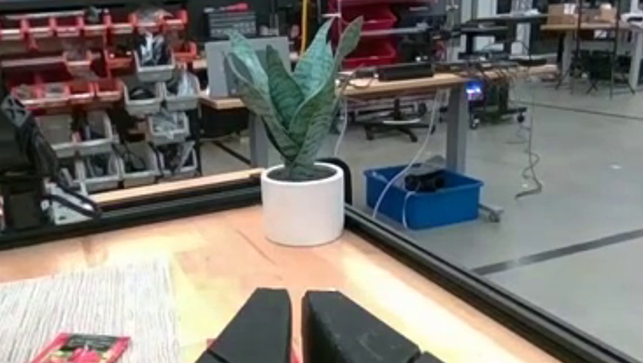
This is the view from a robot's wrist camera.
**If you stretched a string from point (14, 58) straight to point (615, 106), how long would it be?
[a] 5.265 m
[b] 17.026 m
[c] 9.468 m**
[a]

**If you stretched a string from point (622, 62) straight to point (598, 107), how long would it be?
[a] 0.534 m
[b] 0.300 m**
[a]

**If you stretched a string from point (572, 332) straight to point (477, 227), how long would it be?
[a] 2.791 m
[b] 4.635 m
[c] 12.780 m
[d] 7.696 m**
[a]

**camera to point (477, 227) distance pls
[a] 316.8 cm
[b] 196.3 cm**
[a]

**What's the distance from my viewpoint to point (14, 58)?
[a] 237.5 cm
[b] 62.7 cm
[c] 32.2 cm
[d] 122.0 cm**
[a]

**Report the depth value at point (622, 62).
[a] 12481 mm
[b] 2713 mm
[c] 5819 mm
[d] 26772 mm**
[c]

